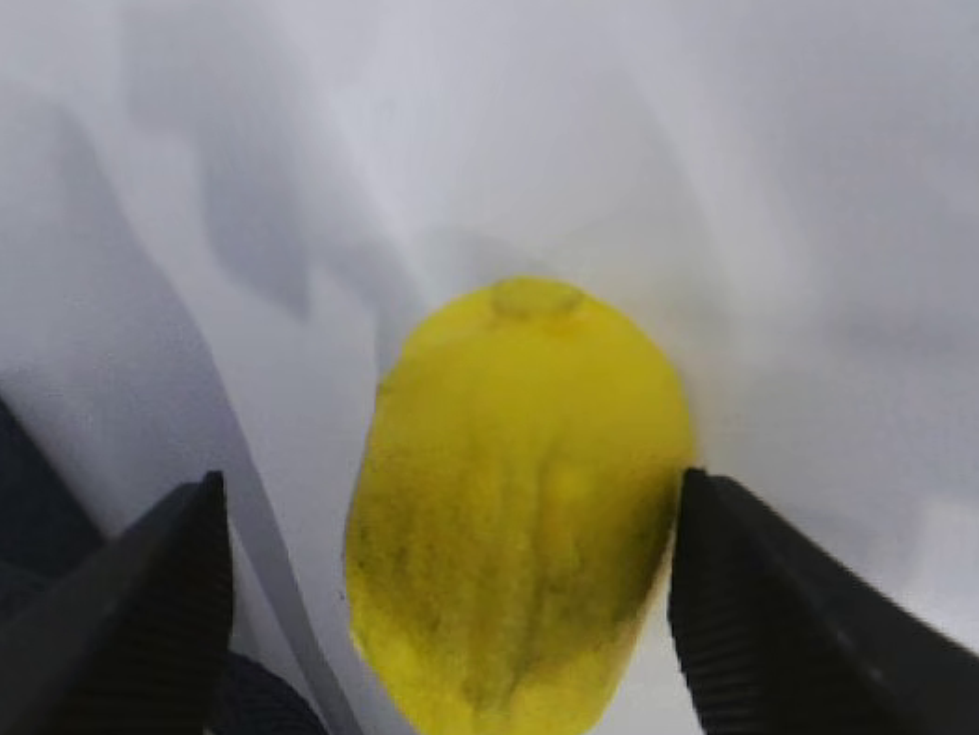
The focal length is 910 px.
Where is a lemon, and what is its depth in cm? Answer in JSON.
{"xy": [516, 516], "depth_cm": 10.7}
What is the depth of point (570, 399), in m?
0.109
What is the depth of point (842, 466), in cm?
12.2
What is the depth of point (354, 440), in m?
0.180
